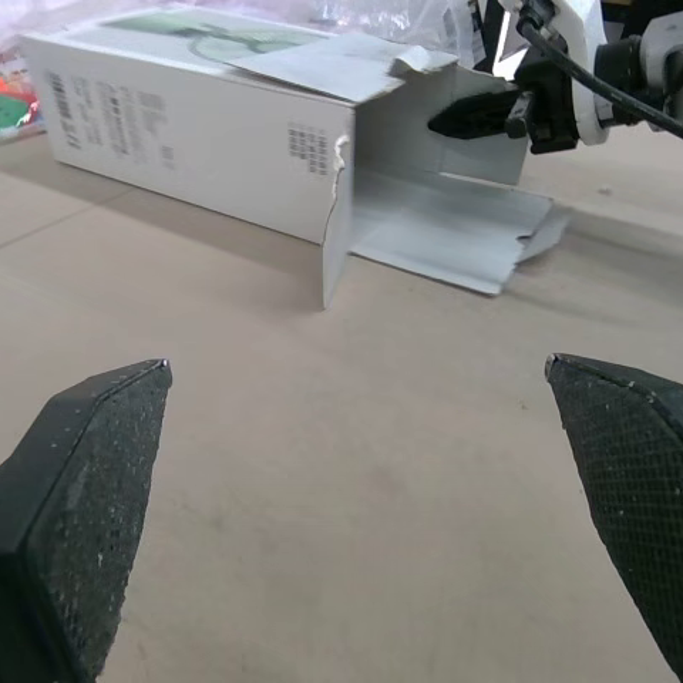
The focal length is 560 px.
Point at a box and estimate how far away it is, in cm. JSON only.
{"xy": [286, 128], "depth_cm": 29.2}
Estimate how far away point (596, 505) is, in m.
0.085
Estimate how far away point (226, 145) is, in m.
0.318
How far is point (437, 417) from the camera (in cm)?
22.1
